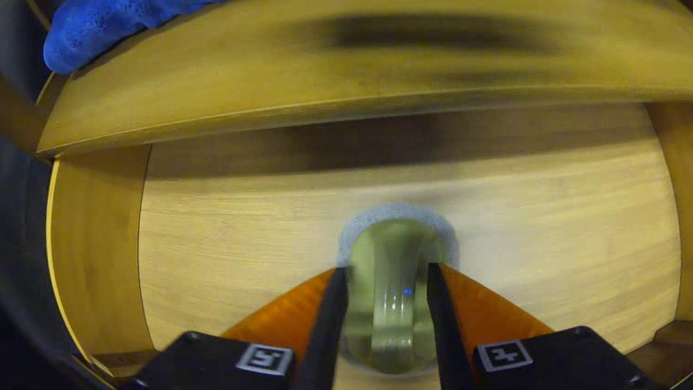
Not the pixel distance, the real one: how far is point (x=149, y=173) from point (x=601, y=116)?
43.2cm.
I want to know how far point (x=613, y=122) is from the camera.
18.0cm.
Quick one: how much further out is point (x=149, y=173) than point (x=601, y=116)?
7.4cm.
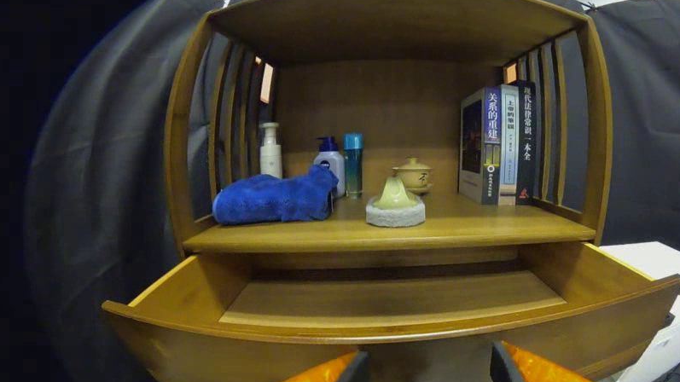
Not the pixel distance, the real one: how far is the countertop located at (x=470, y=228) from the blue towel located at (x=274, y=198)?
25.8cm.
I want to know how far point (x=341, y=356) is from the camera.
12.2cm.
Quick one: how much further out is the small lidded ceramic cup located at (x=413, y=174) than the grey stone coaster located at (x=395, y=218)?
21.6cm.
